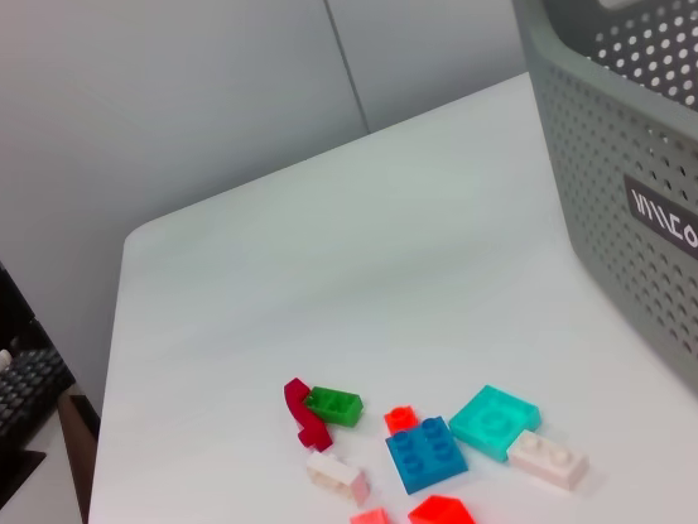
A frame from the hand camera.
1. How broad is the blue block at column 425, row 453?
Close to 0.031 metres.
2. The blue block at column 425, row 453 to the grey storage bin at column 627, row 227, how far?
That's roughly 0.144 metres.
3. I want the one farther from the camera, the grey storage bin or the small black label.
The grey storage bin is further.
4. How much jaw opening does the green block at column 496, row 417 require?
0.033 metres
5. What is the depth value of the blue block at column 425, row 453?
Estimated at 0.375 metres.
